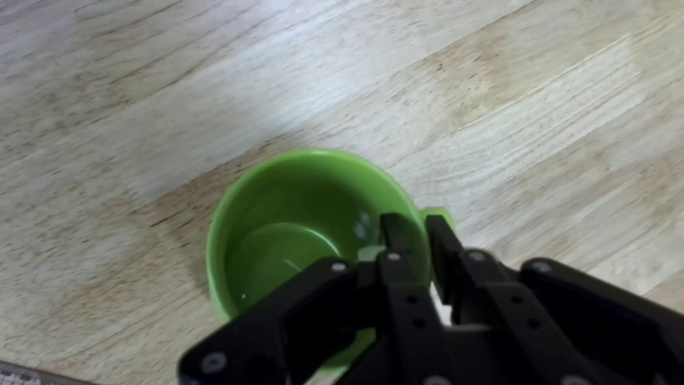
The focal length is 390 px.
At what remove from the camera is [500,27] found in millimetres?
256

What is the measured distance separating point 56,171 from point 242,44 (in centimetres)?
12.1

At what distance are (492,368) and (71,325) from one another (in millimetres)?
237

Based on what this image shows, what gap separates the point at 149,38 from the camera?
0.689 feet

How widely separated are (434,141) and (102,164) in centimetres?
19.7

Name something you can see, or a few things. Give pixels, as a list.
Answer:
- cup [282, 251]

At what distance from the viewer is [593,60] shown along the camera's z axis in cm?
27.7

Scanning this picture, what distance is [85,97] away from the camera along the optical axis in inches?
8.16

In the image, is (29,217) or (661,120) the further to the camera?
(661,120)

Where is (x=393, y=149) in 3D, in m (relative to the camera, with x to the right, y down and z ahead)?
(0.032, -0.029, 0.253)

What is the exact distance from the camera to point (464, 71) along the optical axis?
255 millimetres

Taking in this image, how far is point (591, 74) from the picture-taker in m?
0.279

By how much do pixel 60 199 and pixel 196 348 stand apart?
0.176 m

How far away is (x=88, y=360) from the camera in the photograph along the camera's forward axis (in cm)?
23.0

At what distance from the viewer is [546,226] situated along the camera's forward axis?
0.959 feet

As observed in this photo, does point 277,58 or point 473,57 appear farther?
point 473,57

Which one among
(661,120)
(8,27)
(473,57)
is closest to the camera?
(8,27)

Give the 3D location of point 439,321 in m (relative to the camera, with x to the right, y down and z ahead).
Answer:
(0.022, 0.029, 0.091)
